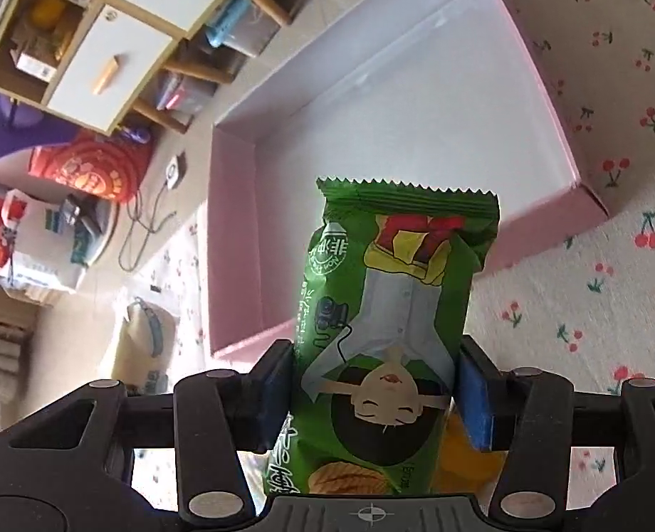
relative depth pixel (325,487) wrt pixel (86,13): -87.8 cm.
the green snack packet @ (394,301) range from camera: 12.2 cm.
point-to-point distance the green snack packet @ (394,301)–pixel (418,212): 2.2 cm.
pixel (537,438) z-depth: 7.1 cm.
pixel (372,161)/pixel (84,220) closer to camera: Pixel (372,161).
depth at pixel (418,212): 12.4 cm.
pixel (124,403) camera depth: 8.8 cm.
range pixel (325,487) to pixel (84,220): 177.6 cm.
